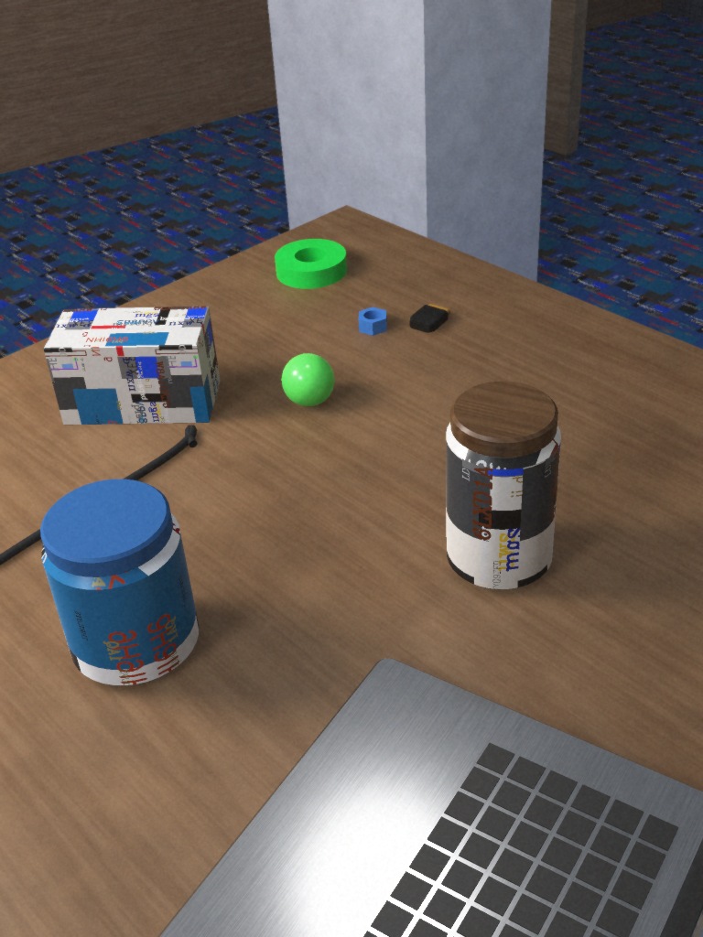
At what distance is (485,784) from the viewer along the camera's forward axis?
0.614m

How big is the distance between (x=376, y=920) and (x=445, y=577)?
0.264m

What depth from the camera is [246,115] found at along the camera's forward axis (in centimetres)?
350.5

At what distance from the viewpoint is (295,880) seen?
575 millimetres

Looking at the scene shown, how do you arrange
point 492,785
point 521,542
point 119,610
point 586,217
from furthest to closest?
point 586,217 → point 521,542 → point 119,610 → point 492,785

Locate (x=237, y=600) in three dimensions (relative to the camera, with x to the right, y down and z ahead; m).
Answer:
(-0.078, 0.090, 0.758)

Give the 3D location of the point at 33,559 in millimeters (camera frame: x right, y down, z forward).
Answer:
(-230, 66, 804)

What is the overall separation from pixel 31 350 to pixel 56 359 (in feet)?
0.514

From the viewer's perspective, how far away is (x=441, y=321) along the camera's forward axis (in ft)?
3.370

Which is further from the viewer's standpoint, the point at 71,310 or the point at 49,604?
the point at 71,310

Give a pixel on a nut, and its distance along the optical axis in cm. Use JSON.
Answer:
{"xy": [373, 321], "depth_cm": 101.9}

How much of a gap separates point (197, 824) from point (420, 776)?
0.127m

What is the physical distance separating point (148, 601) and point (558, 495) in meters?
0.327

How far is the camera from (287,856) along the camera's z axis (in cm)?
58.7

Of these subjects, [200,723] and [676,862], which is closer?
[676,862]

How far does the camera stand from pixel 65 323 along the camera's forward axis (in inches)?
36.25

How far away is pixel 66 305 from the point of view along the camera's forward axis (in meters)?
2.585

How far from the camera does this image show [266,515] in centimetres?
82.9
